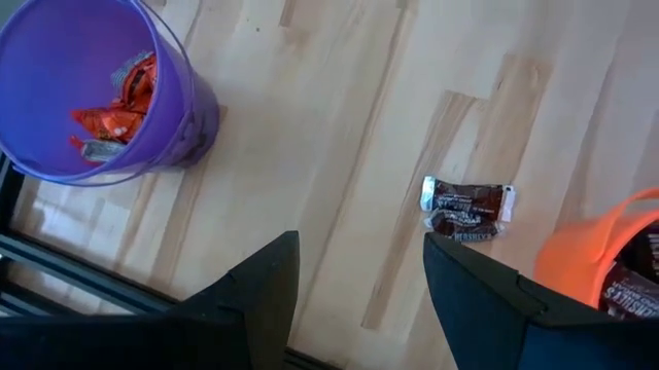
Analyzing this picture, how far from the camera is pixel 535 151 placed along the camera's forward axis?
29.5 cm

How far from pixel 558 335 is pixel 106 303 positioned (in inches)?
16.33

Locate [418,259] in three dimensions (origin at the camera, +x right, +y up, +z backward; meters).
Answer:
(0.079, -0.065, -0.306)

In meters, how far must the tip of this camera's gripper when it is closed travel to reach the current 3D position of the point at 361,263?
0.211

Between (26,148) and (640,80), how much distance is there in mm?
506

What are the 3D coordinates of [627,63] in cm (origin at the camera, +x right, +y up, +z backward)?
(25.8, 10.9, -28.8)

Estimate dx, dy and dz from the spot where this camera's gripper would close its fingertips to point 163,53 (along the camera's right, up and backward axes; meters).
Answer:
(-0.128, 0.113, -0.121)

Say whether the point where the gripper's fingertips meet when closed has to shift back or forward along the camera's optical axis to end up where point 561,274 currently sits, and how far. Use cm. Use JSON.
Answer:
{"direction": "forward", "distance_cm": 11.3}

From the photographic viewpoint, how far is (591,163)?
28.8 centimetres

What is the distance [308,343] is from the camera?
316 millimetres

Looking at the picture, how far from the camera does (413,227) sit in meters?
0.308

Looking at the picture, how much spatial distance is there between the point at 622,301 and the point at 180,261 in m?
0.368

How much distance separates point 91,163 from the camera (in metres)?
0.285

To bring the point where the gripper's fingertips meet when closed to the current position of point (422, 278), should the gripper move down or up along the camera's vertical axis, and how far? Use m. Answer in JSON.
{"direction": "down", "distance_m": 0.063}

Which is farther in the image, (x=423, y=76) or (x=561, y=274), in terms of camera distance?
(x=423, y=76)

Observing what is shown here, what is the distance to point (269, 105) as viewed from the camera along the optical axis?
1.100 feet

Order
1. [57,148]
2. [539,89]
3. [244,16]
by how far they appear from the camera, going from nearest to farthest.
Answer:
1. [57,148]
2. [539,89]
3. [244,16]

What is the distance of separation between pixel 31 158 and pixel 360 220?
0.876ft

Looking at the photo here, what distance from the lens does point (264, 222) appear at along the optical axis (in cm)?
33.0

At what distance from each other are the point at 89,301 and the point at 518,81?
483mm

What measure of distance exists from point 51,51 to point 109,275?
21.4cm

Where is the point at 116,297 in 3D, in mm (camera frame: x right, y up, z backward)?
(-214, -109, -328)

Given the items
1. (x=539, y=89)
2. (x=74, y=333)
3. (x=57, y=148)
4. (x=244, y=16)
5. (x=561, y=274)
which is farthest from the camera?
(x=244, y=16)

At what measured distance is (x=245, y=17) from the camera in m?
0.345

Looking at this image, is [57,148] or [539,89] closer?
[57,148]

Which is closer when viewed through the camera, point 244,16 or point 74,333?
point 74,333

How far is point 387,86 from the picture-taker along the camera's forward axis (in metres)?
0.319
